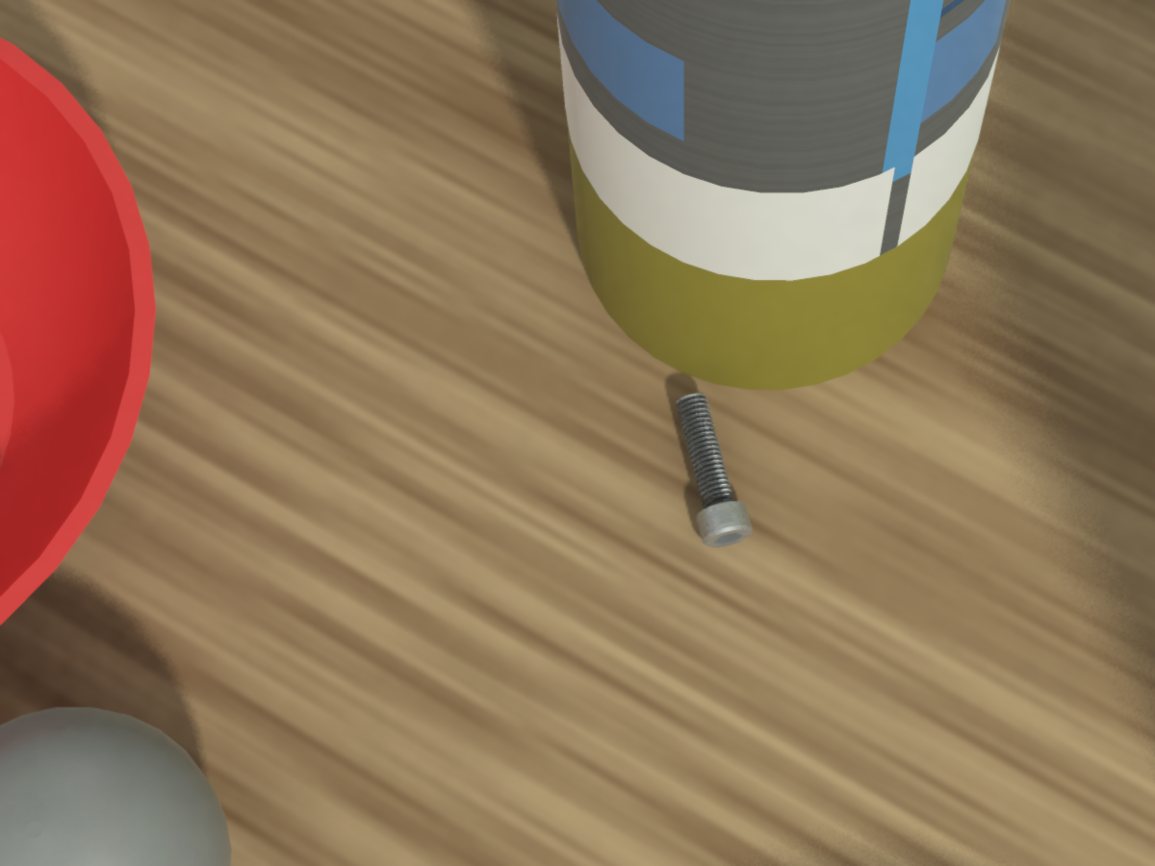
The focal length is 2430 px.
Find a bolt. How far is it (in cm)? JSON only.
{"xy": [711, 476], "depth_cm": 36.6}
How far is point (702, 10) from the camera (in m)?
0.28
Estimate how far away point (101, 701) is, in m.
0.36
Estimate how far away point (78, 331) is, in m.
0.37
